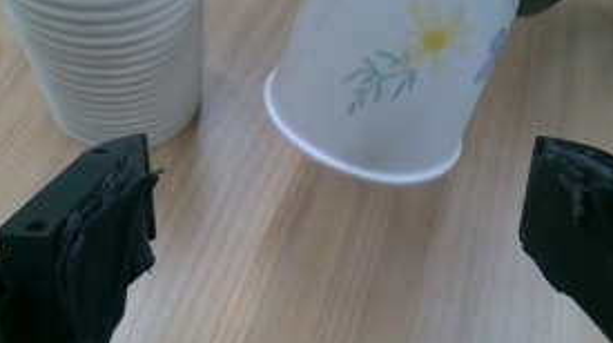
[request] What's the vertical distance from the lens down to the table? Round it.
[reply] About 20 cm.
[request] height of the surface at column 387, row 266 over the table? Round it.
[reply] About 0 cm.
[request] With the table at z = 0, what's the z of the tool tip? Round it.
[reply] About 10 cm.
